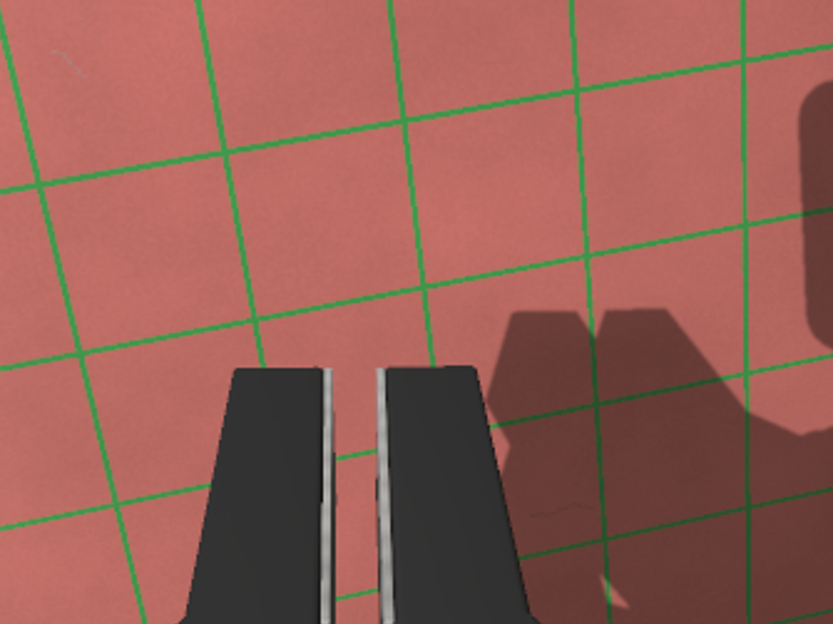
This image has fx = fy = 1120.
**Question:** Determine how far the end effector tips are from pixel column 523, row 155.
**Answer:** Approximately 8.7 centimetres.

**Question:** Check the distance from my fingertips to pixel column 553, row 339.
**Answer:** About 9.4 centimetres from pixel column 553, row 339.

